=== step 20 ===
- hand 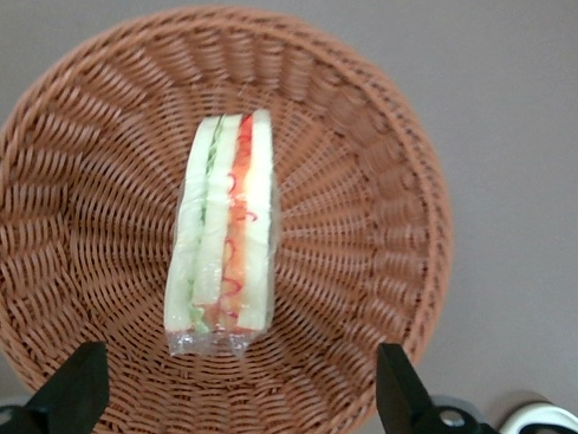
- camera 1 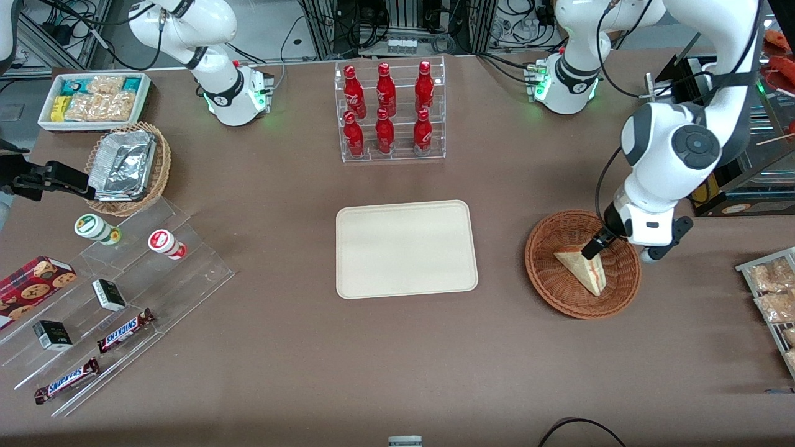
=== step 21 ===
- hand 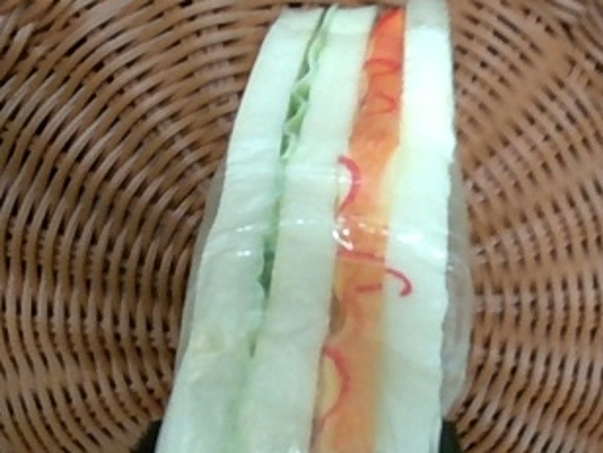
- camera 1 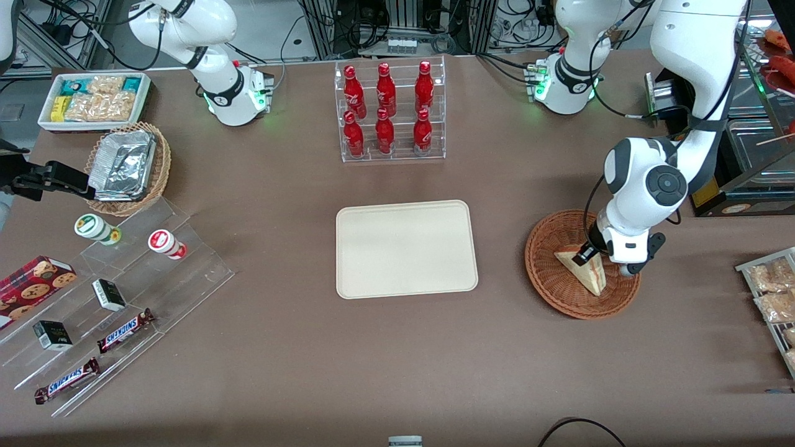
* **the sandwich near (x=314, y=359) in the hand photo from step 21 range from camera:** 0.139 meters
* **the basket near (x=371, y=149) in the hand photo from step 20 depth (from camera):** 0.308 meters
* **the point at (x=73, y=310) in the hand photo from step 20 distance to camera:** 0.316 meters
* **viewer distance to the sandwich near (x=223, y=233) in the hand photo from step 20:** 0.237 meters
